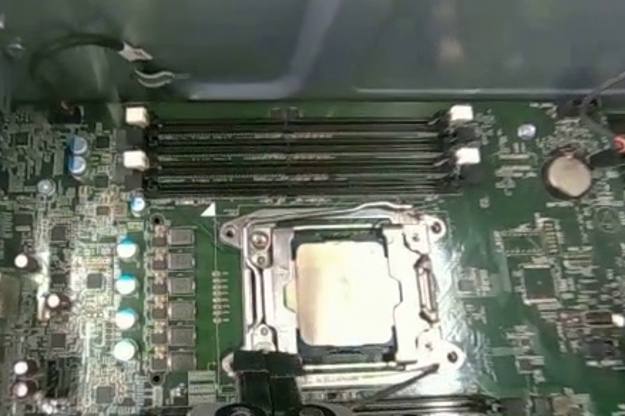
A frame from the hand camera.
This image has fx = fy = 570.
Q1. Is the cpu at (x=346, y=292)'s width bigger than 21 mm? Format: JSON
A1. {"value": true}

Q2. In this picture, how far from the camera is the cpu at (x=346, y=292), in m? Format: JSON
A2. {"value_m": 0.24}

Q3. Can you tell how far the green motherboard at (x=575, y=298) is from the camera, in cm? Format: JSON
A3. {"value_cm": 26}

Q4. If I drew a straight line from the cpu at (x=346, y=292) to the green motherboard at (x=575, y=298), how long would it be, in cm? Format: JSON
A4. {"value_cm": 11}

